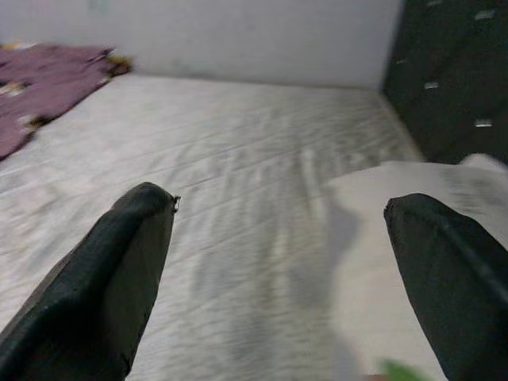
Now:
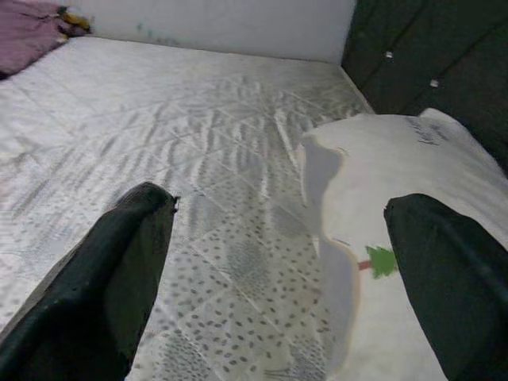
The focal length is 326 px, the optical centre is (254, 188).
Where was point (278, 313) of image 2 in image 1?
out of view
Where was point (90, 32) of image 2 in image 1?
[131, 70]
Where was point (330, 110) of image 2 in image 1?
[364, 146]
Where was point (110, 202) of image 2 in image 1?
hidden
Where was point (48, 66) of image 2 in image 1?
[87, 107]
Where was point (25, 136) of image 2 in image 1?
[52, 184]
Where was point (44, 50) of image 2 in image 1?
[87, 91]
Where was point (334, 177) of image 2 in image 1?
[348, 249]
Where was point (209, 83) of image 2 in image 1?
[237, 119]
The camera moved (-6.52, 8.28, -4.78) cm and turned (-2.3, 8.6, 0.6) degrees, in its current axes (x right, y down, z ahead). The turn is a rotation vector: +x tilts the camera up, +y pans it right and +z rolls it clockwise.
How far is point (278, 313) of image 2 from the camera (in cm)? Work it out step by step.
Same point in image 1: out of view, so can't triangulate
Depth by eye ≈ 45.7 cm
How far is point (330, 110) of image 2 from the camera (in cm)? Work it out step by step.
Same point in image 1: (364, 146)
Lens distortion: small
With the camera's turn undone = (364, 146) rotated by (2.3, -8.6, -0.6) degrees = (312, 134)
Shift in y = 134 − 110 = 24 px
Pixels from centre = 134 − 188 = -54 px
Depth = (focal length × move down − pixels from centre × move ahead) / shift = (326 × 8.28 − (-54) × (-4.78)) / 24 = (2699.28 − 258.12) / 24 = 2441.16 / 24 = 101.7 cm
